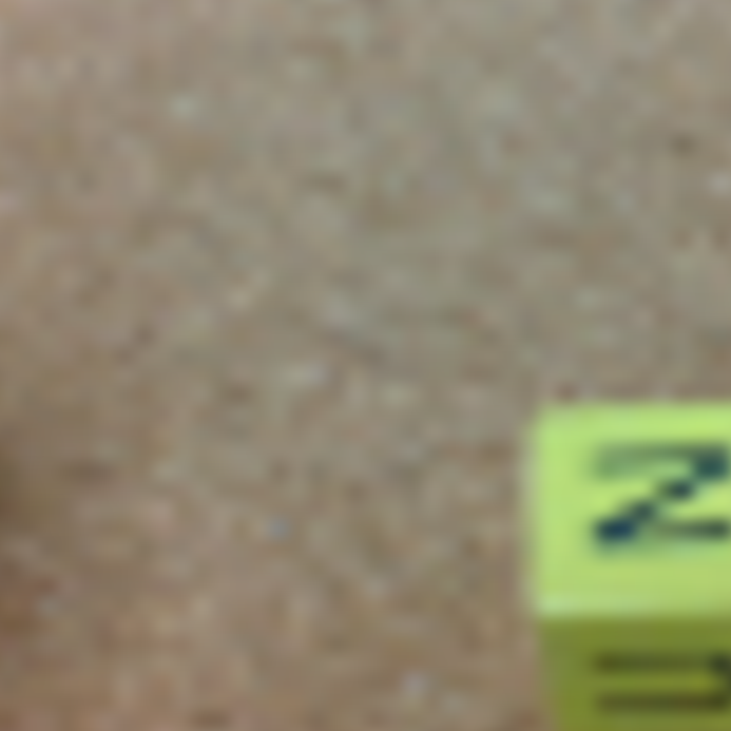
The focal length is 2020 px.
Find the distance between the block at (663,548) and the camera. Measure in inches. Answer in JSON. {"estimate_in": 10.7}
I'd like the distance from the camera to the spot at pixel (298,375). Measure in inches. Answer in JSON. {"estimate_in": 13.6}
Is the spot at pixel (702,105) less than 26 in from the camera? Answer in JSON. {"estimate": true}
